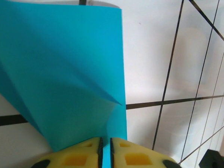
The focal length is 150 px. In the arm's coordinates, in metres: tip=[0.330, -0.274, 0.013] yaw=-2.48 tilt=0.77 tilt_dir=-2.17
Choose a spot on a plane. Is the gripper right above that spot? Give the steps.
Plane: pixel (67, 74)
Spot straight below the gripper: (105, 143)
Gap right in the picture ≈ -0.023 m
Gap up in the picture ≈ 0.046 m
Picture right, in the arm's axes = (cos(yaw), sin(yaw)) = (cos(-2.48), sin(-2.48)) = (-0.789, -0.614)
Picture up, in the arm's axes = (-sin(yaw), cos(yaw)) = (0.614, -0.789)
Move = gap right × picture right + gap up × picture up = -0.023 × (-0.789, -0.614) + 0.046 × (0.614, -0.789) = (0.046, -0.022) m
Target = tip + move = (0.330, -0.274) + (0.046, -0.022) = (0.376, -0.296) m
Distance to move = √(0.046² + (-0.022)²) = 0.051 m
Lined up (within 0.02 m)? 0.051 ≥ 0.02, so no
